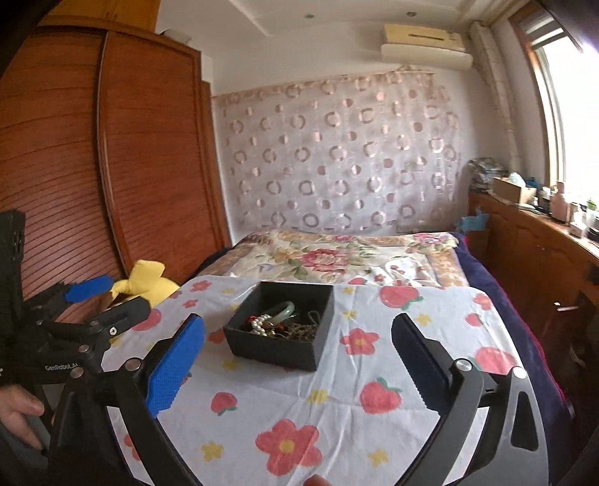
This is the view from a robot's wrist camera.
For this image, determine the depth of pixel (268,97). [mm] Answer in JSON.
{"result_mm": 1852}

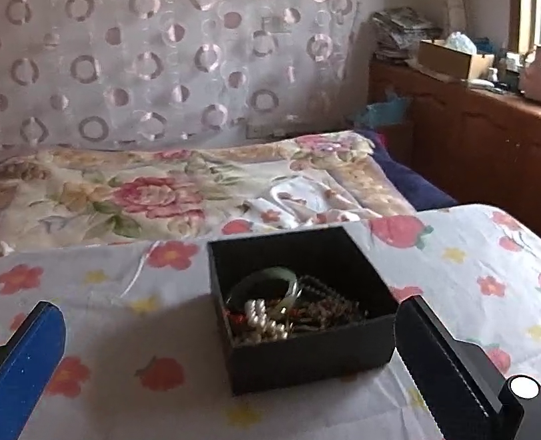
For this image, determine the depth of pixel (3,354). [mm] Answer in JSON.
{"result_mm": 77}

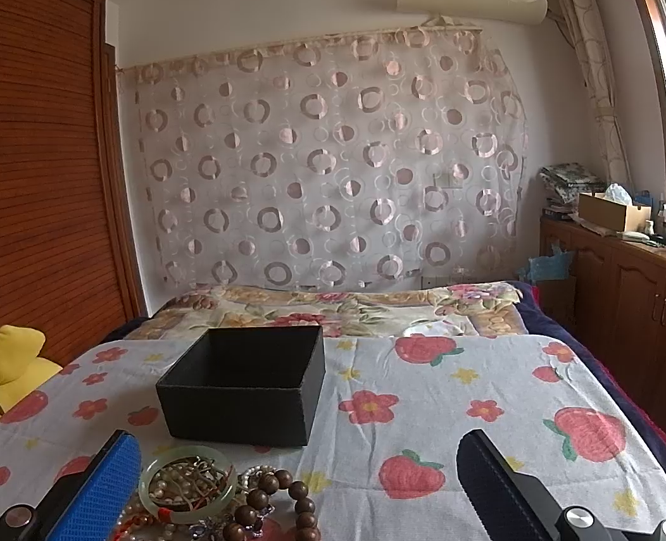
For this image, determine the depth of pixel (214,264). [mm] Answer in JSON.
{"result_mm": 2304}

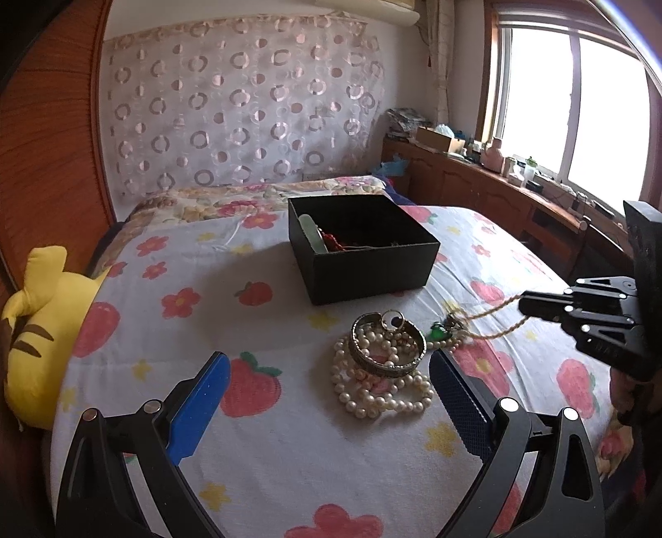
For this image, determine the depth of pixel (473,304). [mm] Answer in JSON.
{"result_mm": 248}

